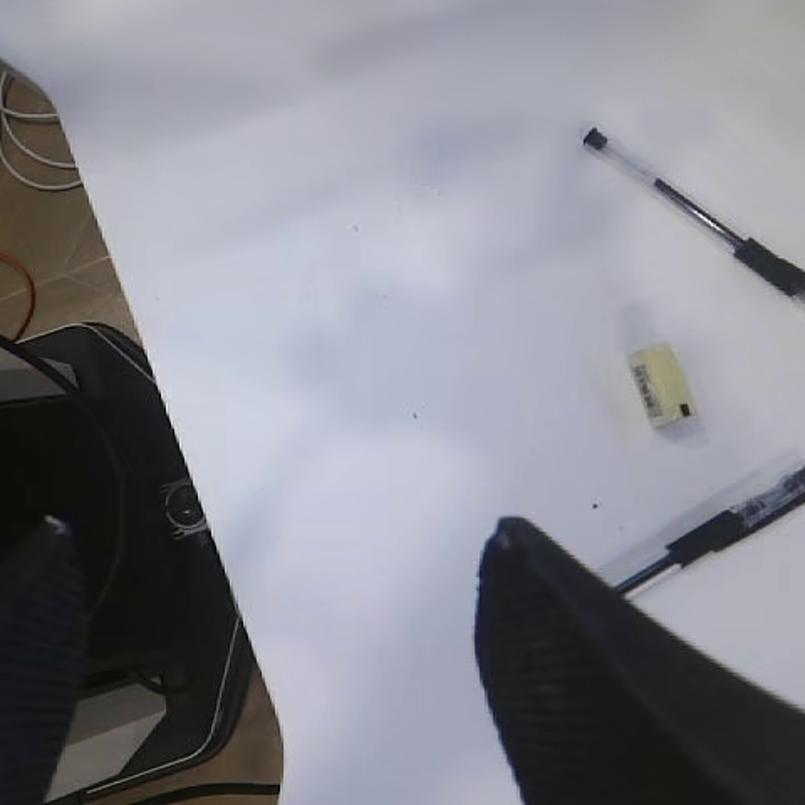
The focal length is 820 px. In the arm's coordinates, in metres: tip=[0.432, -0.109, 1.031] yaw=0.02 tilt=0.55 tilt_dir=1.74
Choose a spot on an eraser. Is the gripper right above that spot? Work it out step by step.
Eraser: pixel (663, 384)
Where the gripper would land: (315, 492)
Gap right in the picture ≈ 0.143 m
Gap up in the picture ≈ 0.043 m
Picture right, in the arm's axes = (cos(yaw), sin(yaw)) = (cos(0.02), sin(0.02)) = (1.000, 0.020)
Picture up, in the arm's axes = (-sin(yaw), cos(yaw)) = (-0.020, 1.000)
Move = gap right * picture right + gap up * picture up = 0.143 * (1.000, 0.020) + 0.043 * (-0.020, 1.000) = (0.142, 0.046) m
Target = tip + move = (0.432, -0.109) + (0.142, 0.046) = (0.574, -0.063) m
Length of the move = sqrt(0.142^2 + 0.046^2) = 0.149 m
Lined up (within 0.02 m)? 0.149 >= 0.02, so no
